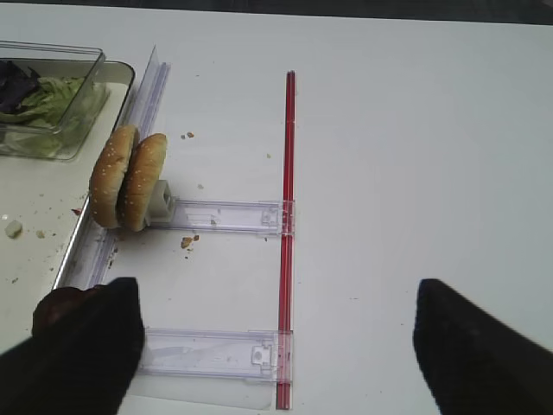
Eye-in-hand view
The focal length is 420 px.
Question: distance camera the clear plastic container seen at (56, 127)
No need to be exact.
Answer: It's 0.43 m away.

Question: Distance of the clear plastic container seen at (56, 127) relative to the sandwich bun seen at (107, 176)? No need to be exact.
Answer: Close to 0.15 m.

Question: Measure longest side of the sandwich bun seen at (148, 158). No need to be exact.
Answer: around 0.08 m

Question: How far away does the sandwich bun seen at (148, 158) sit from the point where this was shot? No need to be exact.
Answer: Maybe 0.34 m.

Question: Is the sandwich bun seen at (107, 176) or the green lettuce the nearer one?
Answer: Closer: the sandwich bun

